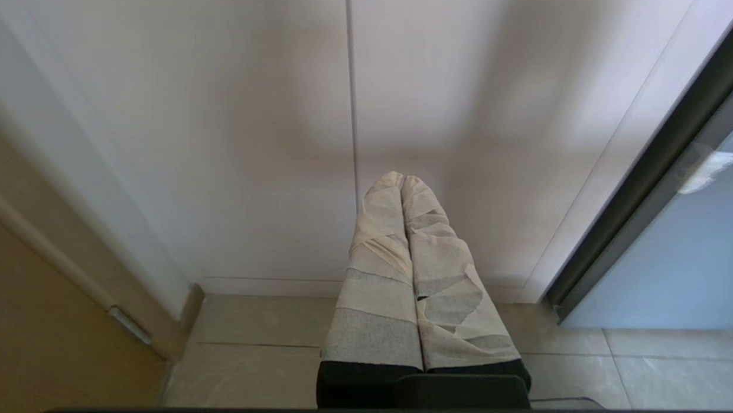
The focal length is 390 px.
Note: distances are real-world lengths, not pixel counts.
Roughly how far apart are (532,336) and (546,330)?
0.05m

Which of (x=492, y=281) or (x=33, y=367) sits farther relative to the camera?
(x=492, y=281)

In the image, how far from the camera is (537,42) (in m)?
0.56

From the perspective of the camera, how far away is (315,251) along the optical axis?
98.6 centimetres

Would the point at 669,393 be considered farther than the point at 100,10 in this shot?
Yes

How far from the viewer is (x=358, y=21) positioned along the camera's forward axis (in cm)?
53.9

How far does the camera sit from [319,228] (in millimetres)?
914

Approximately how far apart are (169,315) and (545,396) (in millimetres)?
1004

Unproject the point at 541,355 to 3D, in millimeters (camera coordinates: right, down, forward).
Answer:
(490, 416, 1081)

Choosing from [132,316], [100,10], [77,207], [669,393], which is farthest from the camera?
[669,393]

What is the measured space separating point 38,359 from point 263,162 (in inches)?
18.80

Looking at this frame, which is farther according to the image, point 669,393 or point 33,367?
point 669,393

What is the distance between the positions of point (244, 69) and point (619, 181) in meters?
0.73

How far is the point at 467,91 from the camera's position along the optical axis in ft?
2.04

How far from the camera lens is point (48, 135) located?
0.60 meters

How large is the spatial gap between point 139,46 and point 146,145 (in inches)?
8.07

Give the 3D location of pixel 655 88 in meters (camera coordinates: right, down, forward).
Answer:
(0.461, -0.188, 0.613)

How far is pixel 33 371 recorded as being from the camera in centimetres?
59.7

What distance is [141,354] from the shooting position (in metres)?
0.90

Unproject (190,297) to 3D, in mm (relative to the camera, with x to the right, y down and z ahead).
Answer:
(-504, 259, 1103)

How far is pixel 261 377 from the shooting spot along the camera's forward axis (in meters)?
1.03

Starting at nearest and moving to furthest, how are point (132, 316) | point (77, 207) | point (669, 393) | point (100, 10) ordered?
point (100, 10), point (77, 207), point (132, 316), point (669, 393)

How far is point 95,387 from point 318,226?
53.4cm
